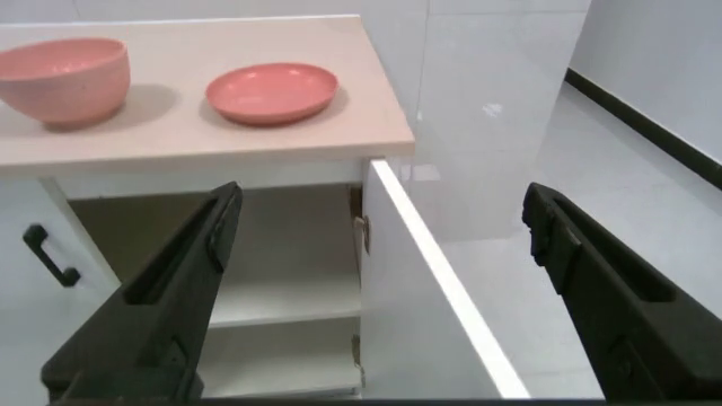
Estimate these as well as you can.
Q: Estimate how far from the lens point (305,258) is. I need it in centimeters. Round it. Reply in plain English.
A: The estimated depth of point (305,258) from the camera is 73 cm.
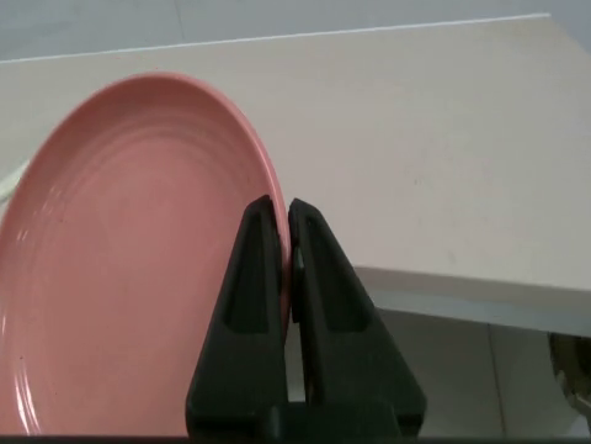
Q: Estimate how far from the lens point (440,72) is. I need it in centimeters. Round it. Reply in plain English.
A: The estimated depth of point (440,72) from the camera is 50 cm.
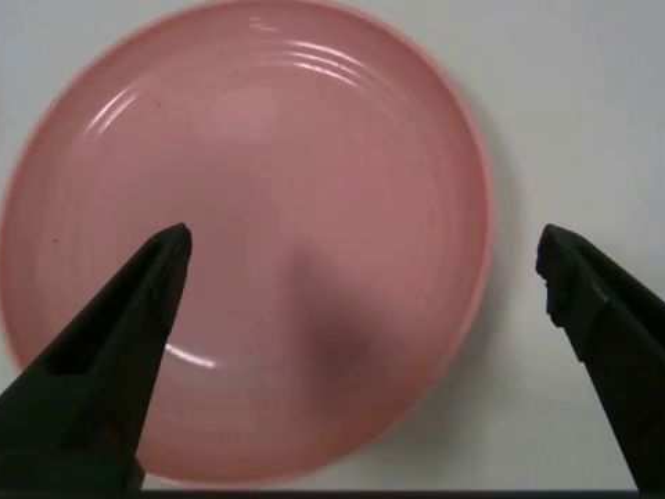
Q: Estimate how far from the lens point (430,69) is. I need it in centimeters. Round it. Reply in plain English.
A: The estimated depth of point (430,69) from the camera is 16 cm.
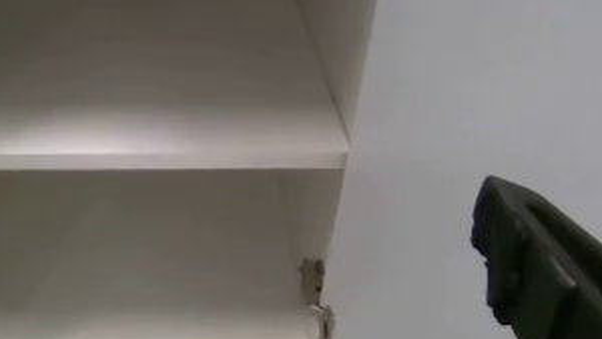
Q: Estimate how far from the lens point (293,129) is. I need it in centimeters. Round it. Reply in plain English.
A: The estimated depth of point (293,129) from the camera is 59 cm.
